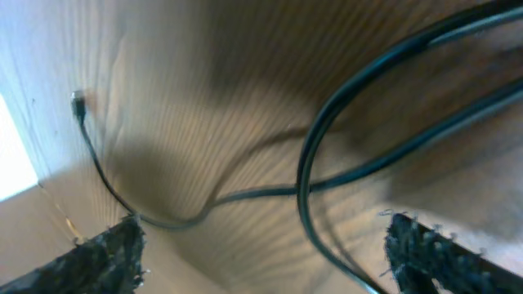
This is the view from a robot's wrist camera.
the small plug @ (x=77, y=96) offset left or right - Left: 7.1 in
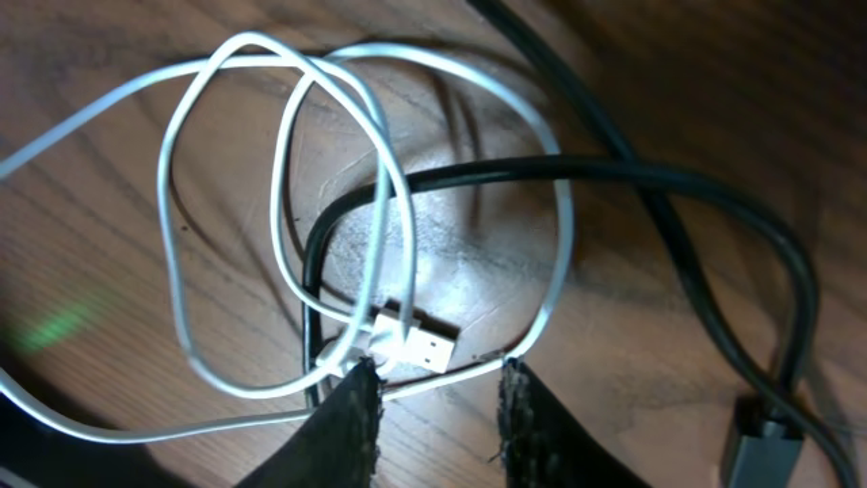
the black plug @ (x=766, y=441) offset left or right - Right: 3.5 in
